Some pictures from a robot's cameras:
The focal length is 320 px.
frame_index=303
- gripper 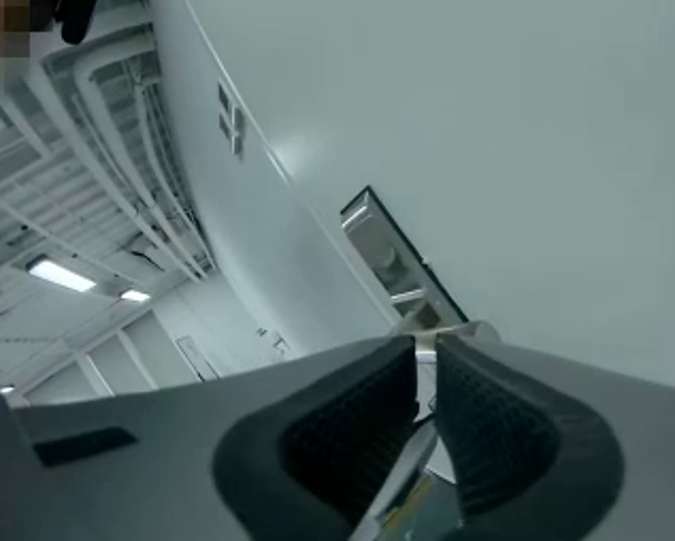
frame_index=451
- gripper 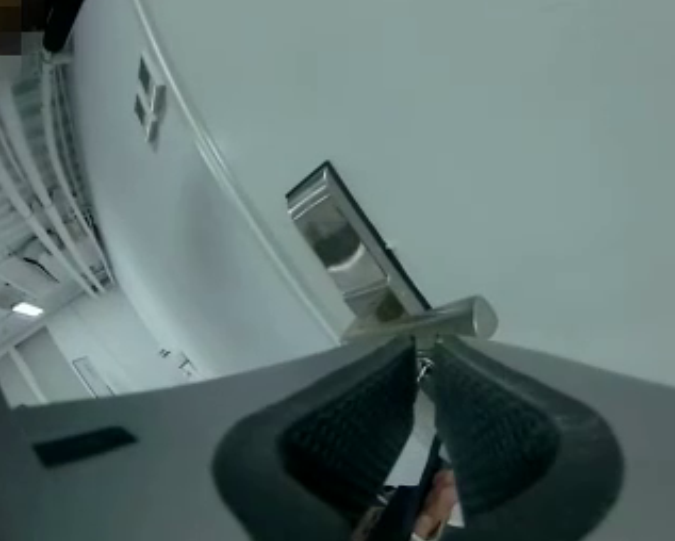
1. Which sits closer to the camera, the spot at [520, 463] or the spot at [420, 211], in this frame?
Comparing the spot at [520, 463] and the spot at [420, 211], the smaller distance from the camera belongs to the spot at [520, 463].
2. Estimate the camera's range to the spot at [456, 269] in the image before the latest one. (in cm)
Relative to the camera, the spot at [456, 269] in the image before the latest one sits at a depth of 26.7 centimetres.
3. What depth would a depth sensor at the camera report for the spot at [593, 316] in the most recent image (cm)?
Measured from the camera, the spot at [593, 316] in the most recent image is 18.0 centimetres away.
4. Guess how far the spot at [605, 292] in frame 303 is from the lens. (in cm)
Seen from the camera, the spot at [605, 292] in frame 303 lies at a depth of 15.9 centimetres.
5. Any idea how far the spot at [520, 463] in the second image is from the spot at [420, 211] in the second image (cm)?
The segment joining the spot at [520, 463] in the second image and the spot at [420, 211] in the second image has a length of 18.5 centimetres.
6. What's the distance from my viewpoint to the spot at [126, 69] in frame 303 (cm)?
The photo places the spot at [126, 69] in frame 303 at a depth of 125.3 centimetres.
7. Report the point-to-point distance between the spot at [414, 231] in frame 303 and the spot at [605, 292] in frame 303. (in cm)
The actual distance between the spot at [414, 231] in frame 303 and the spot at [605, 292] in frame 303 is close to 16.7 centimetres.
